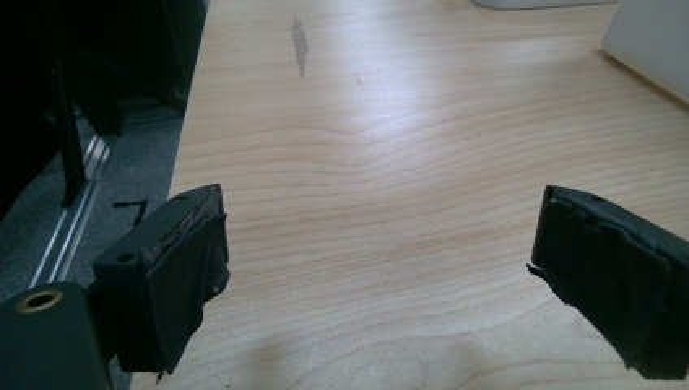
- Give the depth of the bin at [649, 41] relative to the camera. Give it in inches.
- It's roughly 10.0 inches from the lens.
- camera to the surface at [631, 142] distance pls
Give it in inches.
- 8.5 inches from the camera.
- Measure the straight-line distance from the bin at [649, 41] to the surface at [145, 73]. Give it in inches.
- Close to 55.4 inches.
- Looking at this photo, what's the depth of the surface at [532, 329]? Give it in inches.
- That's 5.4 inches.
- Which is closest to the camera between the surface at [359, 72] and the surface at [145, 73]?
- It looks like the surface at [359, 72] is nearer.
